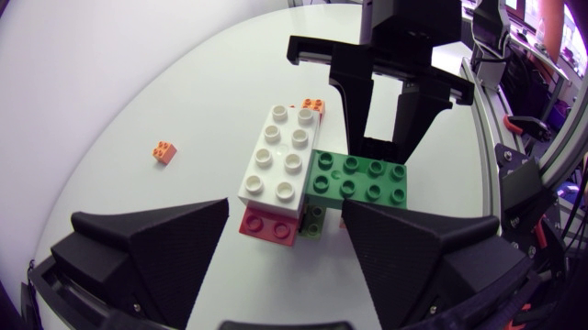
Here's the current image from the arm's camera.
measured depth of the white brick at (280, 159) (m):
0.11
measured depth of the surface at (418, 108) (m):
0.12
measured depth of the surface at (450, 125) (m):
0.24
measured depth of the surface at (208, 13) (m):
0.70
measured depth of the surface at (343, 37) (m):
0.49
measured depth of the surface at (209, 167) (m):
0.29
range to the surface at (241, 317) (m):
0.15
